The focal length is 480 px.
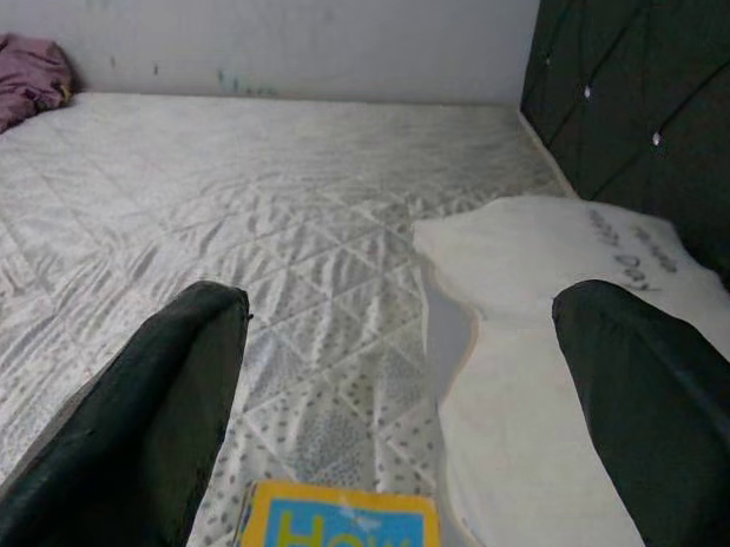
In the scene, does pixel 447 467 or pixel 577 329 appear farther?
pixel 447 467

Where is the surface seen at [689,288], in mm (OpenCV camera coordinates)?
(277, 13, 409)

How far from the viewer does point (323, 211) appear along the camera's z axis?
32.28 inches

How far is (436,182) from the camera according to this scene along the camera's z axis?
91.0cm

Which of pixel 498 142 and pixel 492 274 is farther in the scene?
pixel 498 142

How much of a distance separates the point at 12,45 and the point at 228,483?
1.39m

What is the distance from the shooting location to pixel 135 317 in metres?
0.60

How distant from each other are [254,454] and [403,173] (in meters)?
0.63

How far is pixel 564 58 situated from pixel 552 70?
0.210ft

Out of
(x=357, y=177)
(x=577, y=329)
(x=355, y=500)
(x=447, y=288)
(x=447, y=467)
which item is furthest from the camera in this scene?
(x=357, y=177)

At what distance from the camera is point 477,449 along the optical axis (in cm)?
34.4

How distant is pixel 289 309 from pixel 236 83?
3.043ft

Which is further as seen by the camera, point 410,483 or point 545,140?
point 545,140

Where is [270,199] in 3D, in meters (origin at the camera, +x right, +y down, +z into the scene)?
(-0.166, -0.130, 0.847)

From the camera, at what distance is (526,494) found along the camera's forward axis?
301 mm

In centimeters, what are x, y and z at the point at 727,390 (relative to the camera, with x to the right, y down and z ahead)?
(4.8, 1.6, 6.4)

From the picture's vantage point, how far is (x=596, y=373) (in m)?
0.09

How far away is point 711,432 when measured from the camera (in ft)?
0.20

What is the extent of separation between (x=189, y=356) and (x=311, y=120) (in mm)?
1172

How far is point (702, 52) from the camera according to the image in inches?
21.66

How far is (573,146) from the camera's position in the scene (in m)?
0.89

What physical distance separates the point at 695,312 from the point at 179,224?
697mm

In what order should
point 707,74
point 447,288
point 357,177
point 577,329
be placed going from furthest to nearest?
point 357,177, point 707,74, point 447,288, point 577,329
